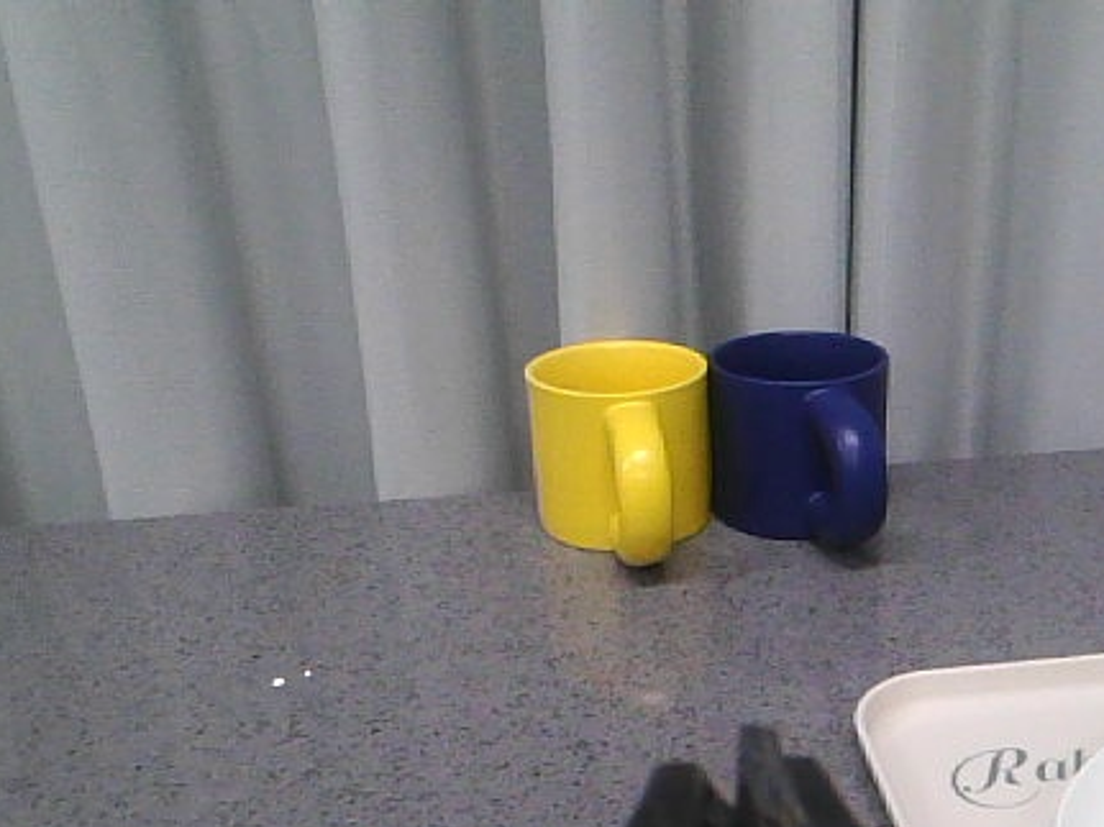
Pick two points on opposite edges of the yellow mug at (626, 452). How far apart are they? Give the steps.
Actual span ≈ 8.4 cm
Endpoints: (534, 456), (708, 449)
Span in the image = √((708 − 534)² + (456 − 449)²) = 174 px
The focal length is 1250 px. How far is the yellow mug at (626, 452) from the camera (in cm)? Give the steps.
Distance from the camera = focal length × actual span ÷ span in the image = 1250 × 8.4 ÷ 174 = 60.3 cm
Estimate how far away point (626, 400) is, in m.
0.569
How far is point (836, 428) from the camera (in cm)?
55.8
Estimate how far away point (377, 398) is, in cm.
65.3
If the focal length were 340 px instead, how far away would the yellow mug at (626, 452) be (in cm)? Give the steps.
Distance from the camera = focal length × actual span ÷ span in the image = 340 × 8.4 ÷ 174 = 16.4 cm
